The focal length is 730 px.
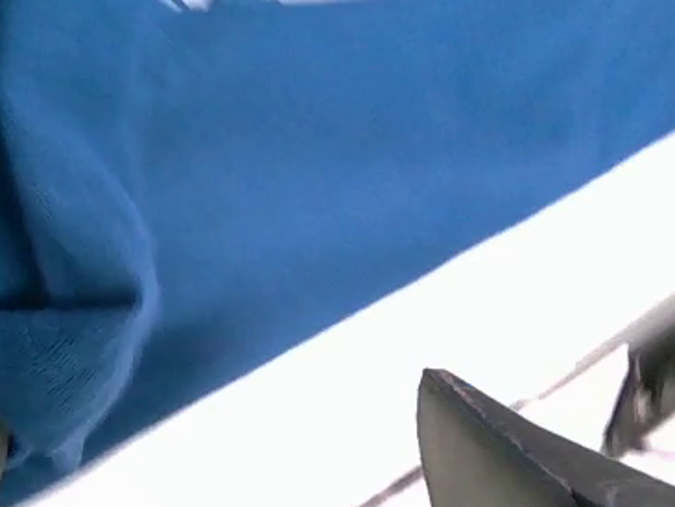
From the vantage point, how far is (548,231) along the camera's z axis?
33.1 centimetres

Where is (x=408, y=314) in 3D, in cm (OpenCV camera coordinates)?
(2.6, 2.3, 27.8)

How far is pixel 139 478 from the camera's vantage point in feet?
0.69

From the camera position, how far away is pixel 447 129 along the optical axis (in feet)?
0.80

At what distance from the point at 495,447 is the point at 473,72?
0.17m

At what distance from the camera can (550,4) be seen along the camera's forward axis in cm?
26.2

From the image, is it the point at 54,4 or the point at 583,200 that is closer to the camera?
the point at 54,4

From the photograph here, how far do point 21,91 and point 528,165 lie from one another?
0.20 meters

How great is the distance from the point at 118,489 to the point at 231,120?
113mm

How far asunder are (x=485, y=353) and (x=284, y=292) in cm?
14.3

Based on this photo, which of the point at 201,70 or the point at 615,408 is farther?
the point at 615,408

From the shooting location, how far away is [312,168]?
0.677 feet

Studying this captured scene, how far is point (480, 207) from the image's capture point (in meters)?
0.27

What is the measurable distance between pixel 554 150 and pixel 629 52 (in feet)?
0.18

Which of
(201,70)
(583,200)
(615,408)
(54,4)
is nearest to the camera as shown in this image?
(54,4)

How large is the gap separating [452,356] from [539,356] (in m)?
0.08

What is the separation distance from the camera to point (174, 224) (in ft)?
0.59

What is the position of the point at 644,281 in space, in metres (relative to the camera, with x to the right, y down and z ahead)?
(0.169, 0.016, 0.427)

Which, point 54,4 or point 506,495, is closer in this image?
point 506,495

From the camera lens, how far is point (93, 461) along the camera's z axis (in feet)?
0.64

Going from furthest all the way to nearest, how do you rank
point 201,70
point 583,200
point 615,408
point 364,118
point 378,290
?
point 615,408 > point 583,200 > point 378,290 > point 364,118 > point 201,70

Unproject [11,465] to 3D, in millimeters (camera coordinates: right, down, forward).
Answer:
(-73, 48, 152)

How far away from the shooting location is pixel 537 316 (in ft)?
1.16
